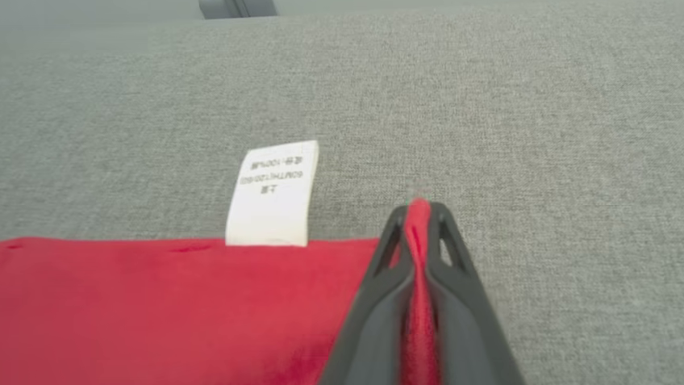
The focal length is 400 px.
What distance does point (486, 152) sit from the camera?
0.535 feet

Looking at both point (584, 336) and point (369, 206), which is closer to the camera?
point (584, 336)

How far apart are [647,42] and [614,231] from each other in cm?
13.7

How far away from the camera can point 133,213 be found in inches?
6.92

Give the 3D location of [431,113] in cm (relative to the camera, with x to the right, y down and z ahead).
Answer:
(4.3, -3.8, 18.4)

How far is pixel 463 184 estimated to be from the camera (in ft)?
0.511

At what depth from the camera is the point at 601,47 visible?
0.646 feet

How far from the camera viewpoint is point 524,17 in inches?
8.95

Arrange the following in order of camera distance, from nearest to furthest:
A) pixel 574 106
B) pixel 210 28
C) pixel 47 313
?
pixel 47 313 → pixel 574 106 → pixel 210 28

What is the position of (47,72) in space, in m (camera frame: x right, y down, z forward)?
(-0.176, -0.073, 0.262)

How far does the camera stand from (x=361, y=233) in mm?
151

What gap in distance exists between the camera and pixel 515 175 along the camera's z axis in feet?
0.504

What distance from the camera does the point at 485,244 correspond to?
138mm

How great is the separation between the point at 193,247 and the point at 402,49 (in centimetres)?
14.9

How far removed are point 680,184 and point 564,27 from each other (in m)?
0.121

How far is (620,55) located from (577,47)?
23 millimetres

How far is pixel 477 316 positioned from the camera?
68mm

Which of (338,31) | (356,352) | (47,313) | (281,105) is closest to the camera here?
(356,352)

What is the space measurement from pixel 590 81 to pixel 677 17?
98mm

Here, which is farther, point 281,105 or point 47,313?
point 281,105

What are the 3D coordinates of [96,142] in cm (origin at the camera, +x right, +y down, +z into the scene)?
(-11.7, -2.4, 20.9)

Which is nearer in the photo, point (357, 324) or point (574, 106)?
point (357, 324)

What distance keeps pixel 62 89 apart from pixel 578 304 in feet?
0.925
